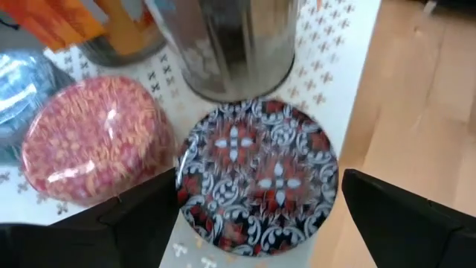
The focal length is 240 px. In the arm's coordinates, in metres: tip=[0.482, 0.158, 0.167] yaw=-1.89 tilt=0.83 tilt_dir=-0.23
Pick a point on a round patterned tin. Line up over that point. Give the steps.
Round patterned tin: pixel (256, 173)
Spot straight below the gripper: (262, 178)
Gap right in the picture ≈ -0.003 m
Gap up in the picture ≈ -0.005 m, ignoring height (the point only appears above the landing spot because of the viewpoint)
Picture right, in the arm's axes = (cos(yaw), sin(yaw)) = (cos(-1.89), sin(-1.89)) = (-0.314, -0.949)
Picture up, in the arm's axes = (-sin(yaw), cos(yaw)) = (0.949, -0.314)
Move = gap right · picture right + gap up · picture up = -0.003 · (-0.314, -0.949) + (-0.005) · (0.949, -0.314) = (-0.004, 0.004) m
New position = tip + move = (0.482, 0.158) + (-0.004, 0.004) = (0.478, 0.162) m
Length of the move = √((-0.004)² + 0.004²) = 0.006 m
Lined up before moving (within 0.02 m)? 0.006 < 0.02, so yes
